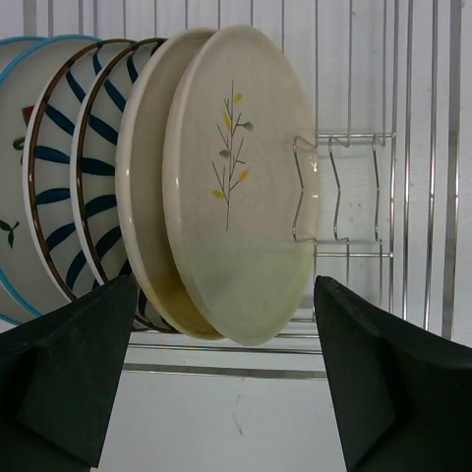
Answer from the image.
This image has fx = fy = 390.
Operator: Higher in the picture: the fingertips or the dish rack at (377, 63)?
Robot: the dish rack at (377, 63)
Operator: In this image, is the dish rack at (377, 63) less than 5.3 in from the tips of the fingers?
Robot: no
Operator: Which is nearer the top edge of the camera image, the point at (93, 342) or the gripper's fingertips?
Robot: the gripper's fingertips
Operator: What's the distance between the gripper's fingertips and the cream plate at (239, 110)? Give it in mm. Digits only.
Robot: 120
